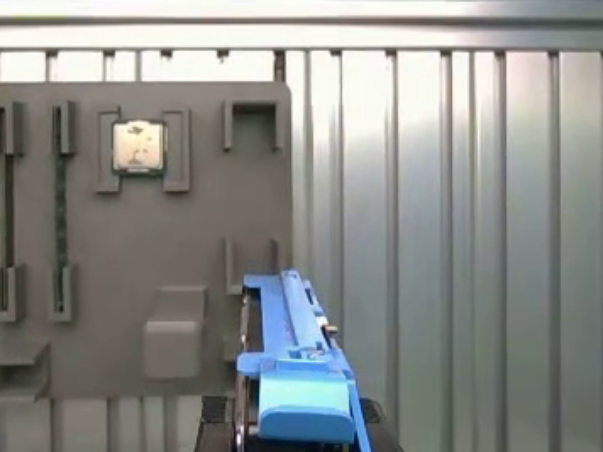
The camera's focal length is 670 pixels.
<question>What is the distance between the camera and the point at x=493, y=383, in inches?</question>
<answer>20 inches</answer>
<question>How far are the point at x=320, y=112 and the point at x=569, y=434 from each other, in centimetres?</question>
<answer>30 centimetres</answer>
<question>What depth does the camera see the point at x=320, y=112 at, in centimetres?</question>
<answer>47 centimetres</answer>
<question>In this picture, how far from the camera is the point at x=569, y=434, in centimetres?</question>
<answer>52 centimetres</answer>
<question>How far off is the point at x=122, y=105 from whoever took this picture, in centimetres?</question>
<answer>44 centimetres</answer>
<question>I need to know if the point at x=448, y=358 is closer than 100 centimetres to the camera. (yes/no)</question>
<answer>yes</answer>
